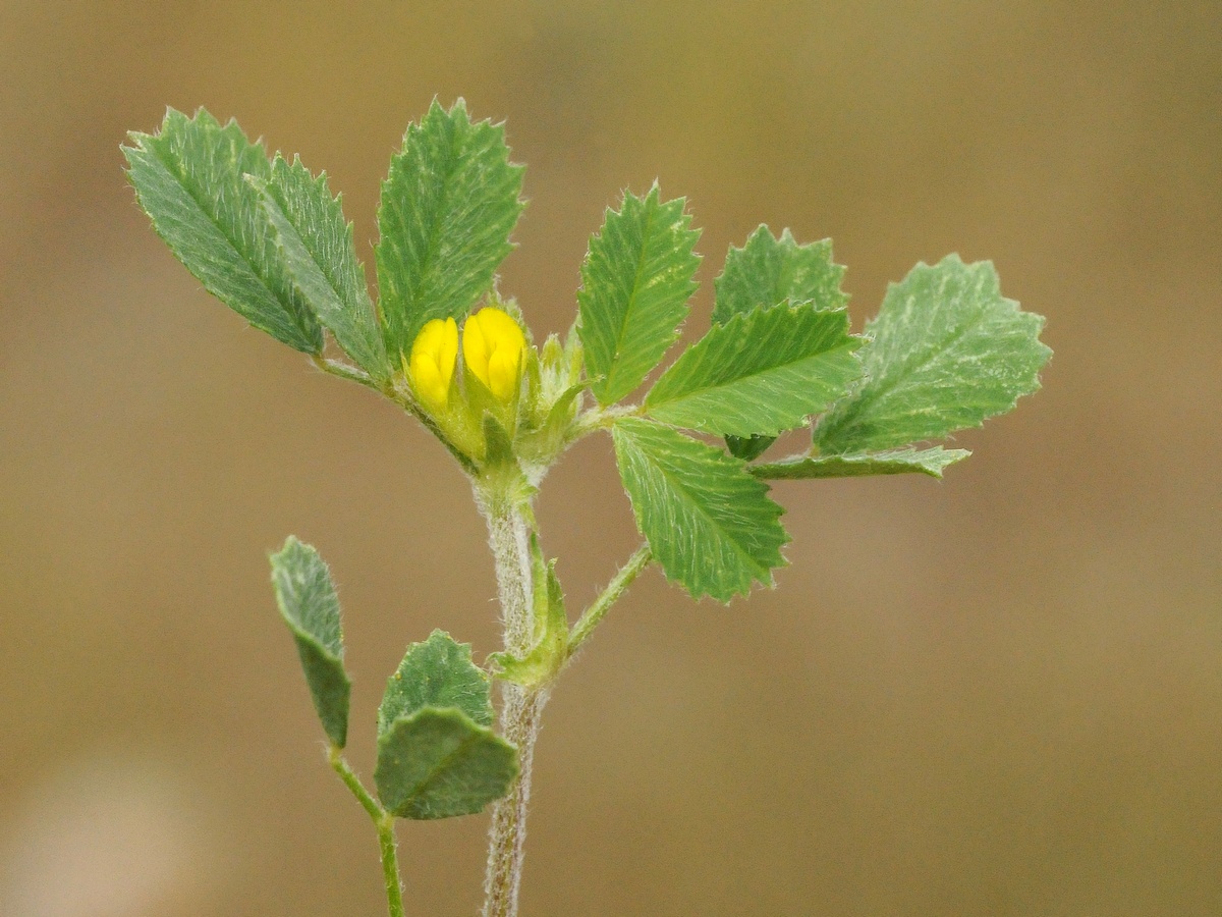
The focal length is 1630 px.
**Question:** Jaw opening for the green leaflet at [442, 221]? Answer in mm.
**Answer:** 6 mm

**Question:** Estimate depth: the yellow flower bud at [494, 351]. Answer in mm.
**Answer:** 65 mm

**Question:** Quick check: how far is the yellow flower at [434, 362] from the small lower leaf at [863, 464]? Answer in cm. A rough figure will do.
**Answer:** 2 cm

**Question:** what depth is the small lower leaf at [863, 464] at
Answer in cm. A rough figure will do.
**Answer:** 7 cm

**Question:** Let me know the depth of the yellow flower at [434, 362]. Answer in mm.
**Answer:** 66 mm

